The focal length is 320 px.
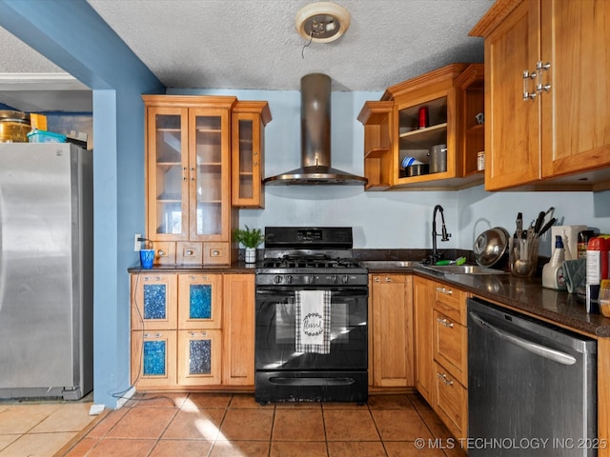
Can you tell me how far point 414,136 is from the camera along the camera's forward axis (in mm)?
2477

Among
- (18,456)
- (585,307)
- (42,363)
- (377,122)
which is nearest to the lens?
(585,307)

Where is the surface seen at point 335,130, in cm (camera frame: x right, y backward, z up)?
(28, -290, 89)

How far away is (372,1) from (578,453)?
6.93 ft

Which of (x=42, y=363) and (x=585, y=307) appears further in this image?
(x=42, y=363)

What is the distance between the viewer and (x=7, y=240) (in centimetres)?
209

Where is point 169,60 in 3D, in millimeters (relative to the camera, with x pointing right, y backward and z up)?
(-1014, -2373, 1256)

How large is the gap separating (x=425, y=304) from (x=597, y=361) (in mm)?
1172

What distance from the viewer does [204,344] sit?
7.34 feet

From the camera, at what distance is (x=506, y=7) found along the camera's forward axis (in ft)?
4.78

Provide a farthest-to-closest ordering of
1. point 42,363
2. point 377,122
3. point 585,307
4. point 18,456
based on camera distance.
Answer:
point 377,122 > point 42,363 > point 18,456 > point 585,307

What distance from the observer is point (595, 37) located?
1051 mm

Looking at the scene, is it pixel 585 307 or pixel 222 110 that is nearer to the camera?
pixel 585 307

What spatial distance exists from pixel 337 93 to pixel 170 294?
7.26 ft

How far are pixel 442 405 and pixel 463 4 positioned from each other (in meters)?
2.25

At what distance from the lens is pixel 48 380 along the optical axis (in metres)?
2.11

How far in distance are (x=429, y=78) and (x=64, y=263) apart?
2801 millimetres

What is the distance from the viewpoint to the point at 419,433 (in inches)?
71.4

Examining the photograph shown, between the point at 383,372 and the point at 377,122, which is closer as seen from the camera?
the point at 383,372

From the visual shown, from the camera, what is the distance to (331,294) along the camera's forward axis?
2146mm

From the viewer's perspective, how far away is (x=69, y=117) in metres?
3.07

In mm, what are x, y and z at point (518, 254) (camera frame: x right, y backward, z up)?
(1225, -1819, -150)

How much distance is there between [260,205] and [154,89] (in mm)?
1312
